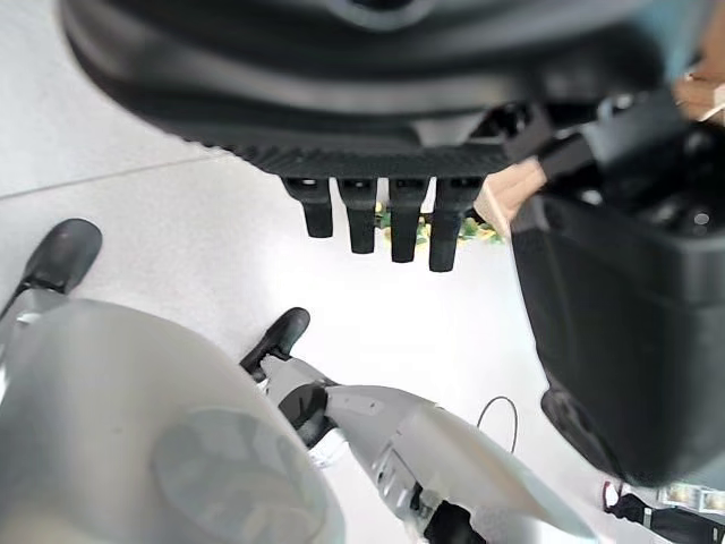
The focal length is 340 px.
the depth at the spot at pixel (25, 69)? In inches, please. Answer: 17.1 in
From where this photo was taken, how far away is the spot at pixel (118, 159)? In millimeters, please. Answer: 507 mm
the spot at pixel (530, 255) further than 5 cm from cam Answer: yes
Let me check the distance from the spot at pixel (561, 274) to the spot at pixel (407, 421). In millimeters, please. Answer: 252 mm
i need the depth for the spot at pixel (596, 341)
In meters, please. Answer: 0.064 m
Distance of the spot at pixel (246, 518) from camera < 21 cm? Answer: yes
